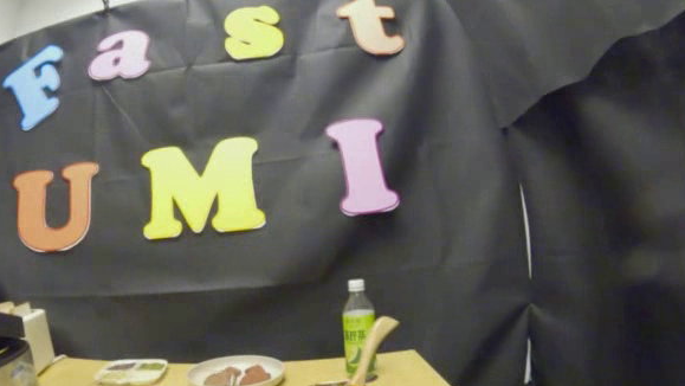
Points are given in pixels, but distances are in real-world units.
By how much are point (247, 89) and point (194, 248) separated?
1.922 ft

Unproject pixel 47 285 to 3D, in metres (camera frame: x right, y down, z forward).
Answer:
(-0.865, 0.296, 0.850)

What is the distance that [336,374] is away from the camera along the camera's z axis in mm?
691

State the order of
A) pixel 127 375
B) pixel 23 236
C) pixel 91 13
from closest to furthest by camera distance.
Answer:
pixel 127 375
pixel 23 236
pixel 91 13

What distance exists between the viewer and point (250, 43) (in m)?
1.189

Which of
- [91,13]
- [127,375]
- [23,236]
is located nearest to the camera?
[127,375]

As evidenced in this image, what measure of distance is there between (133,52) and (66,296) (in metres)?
0.961

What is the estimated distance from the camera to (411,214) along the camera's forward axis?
3.604 feet

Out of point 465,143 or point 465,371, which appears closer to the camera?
point 465,371

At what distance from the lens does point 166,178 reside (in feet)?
3.423

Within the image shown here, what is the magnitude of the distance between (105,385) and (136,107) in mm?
945

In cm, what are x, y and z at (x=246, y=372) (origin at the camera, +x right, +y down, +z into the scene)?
(-18.1, 41.4, 68.0)

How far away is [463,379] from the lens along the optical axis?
960mm

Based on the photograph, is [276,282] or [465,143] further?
[465,143]

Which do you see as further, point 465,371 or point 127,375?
point 465,371

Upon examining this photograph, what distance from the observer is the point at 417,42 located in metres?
1.221

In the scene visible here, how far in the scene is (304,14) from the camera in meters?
1.264

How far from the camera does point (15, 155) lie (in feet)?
3.066

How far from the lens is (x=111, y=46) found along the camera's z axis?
109.8cm

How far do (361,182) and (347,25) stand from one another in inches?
26.57

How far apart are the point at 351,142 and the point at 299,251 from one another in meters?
0.398

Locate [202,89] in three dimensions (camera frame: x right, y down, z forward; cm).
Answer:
(-42.4, -39.0, 112.5)

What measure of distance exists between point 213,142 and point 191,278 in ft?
1.530
